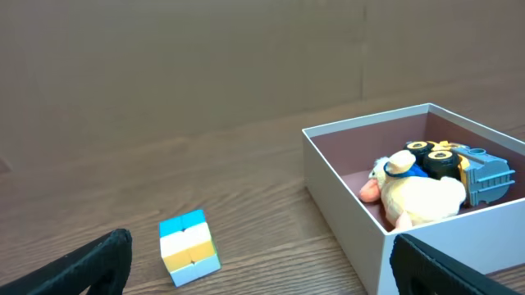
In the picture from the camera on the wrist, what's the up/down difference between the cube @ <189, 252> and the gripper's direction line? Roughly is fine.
In the tool frame, the up-or-down offset from the tool line to the cube @ <189, 252> is 13 centimetres down.

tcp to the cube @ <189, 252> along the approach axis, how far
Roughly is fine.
Along where the gripper points, the separation between its tips and the cube @ <189, 252> is 12 centimetres.

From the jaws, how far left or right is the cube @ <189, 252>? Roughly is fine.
Measured left/right from the fingertips, the cube @ <189, 252> sits 7 centimetres left.

